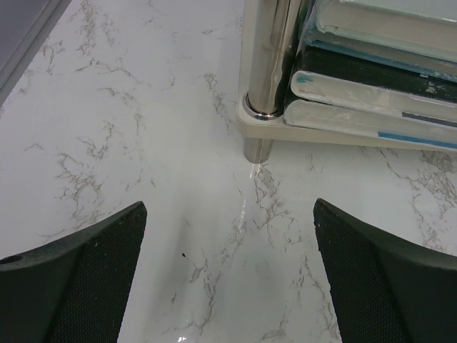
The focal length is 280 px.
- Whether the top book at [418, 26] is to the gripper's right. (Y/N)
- Y
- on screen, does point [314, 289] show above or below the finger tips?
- Point [314, 289] appears below the finger tips in the image.
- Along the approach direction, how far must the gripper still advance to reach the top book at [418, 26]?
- Still 43 millimeters.
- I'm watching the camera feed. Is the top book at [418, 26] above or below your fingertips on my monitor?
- In the frame, the top book at [418, 26] is above the fingertips.
